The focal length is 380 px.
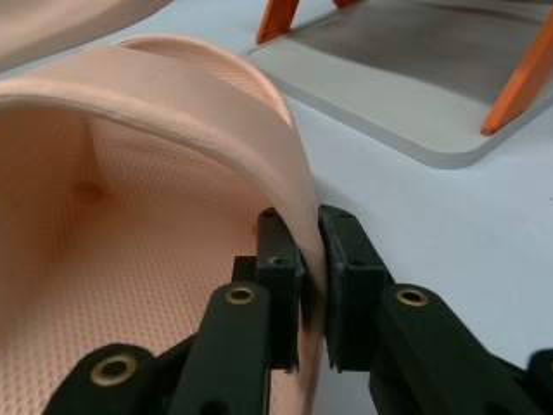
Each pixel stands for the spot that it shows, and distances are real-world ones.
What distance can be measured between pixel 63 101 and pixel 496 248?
7.29 inches

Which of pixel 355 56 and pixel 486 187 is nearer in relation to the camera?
pixel 486 187

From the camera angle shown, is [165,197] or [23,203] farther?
[165,197]

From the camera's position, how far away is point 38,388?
95mm

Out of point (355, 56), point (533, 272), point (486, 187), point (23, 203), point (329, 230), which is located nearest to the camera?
point (329, 230)

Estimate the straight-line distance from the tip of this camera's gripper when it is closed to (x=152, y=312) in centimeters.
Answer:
5.5

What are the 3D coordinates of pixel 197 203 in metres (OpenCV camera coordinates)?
(-0.034, -0.002, 0.163)

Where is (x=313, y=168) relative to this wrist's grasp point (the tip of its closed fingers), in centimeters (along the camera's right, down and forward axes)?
(1.8, -3.1, 12.5)

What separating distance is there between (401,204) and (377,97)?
0.10 meters

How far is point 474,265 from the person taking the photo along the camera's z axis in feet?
0.57

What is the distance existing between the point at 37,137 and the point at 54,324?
0.194ft

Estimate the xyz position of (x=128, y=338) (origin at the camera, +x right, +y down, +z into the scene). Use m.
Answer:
(-0.044, 0.039, 0.111)

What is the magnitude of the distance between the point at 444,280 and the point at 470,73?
17.9cm

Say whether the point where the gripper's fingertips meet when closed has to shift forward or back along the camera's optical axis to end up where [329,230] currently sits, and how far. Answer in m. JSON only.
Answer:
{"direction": "back", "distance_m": 0.022}

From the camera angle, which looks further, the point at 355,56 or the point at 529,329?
the point at 355,56

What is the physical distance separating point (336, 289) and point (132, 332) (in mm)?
70

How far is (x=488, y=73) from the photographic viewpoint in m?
0.27

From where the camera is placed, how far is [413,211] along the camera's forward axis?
20.2cm

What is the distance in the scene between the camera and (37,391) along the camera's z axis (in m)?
0.09

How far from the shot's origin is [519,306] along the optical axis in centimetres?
15.8

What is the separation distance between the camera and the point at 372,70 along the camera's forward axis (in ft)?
0.99

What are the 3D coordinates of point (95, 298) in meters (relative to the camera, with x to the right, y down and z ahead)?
(-0.062, 0.031, 0.127)

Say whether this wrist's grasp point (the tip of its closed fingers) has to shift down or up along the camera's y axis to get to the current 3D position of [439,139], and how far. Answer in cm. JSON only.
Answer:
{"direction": "up", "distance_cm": 4.7}

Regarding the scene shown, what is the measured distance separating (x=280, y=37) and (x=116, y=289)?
318 mm

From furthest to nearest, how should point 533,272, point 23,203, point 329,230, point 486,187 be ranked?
point 486,187, point 533,272, point 23,203, point 329,230

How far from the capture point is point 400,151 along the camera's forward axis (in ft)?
0.78

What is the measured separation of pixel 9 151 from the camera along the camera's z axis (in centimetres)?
10.0
